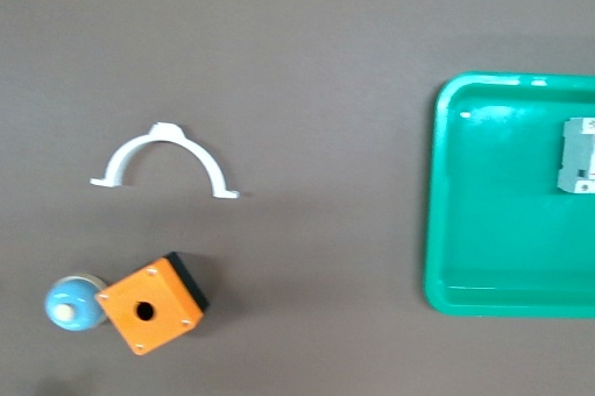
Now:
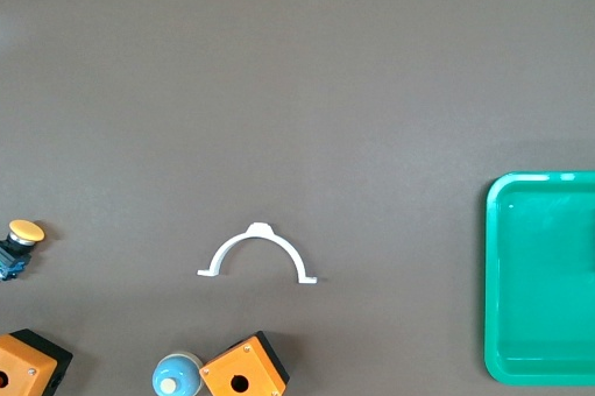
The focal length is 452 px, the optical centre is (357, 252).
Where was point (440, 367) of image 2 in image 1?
[377, 295]
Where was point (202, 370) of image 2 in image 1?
[99, 296]
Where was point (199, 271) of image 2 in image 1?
[93, 180]
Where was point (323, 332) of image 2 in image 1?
[246, 254]
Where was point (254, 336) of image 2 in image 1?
[164, 257]
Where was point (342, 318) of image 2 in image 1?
[268, 239]
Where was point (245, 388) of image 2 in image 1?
[151, 316]
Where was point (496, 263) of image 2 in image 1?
[443, 180]
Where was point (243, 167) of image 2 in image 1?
[144, 51]
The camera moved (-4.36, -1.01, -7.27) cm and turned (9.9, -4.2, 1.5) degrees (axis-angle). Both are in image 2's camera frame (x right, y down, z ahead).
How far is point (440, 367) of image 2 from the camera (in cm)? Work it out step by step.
Same point in image 1: (377, 295)
Lens distortion: small
Corrected for the turn = (377, 295) rotated by (-9.9, 4.2, -1.5) degrees = (414, 375)
Disparity in x = 414 - 440 = -26 px
Pixels from centre = 414 - 357 = 57 px
Depth = (focal length * move right - pixels from centre * move ahead) / disparity = (452 * (-4.36) - 57 * (-7.27)) / (-26) = (-1970.72 - (-414.39)) / (-26) = -1556.33 / (-26) = 59.9 cm
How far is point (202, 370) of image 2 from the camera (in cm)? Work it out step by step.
Same point in image 1: (99, 296)
Lens distortion: small
Corrected for the turn = (99, 296) rotated by (-9.9, 4.2, -1.5) degrees = (136, 380)
Disparity in x = 136 - 202 = -66 px
Pixels from centre = 136 - 357 = -221 px
Depth = (focal length * move right - pixels from centre * move ahead) / disparity = (452 * (-4.36) - (-221) * (-7.27)) / (-66) = (-1970.72 - 1606.67) / (-66) = -3577.39 / (-66) = 54.2 cm
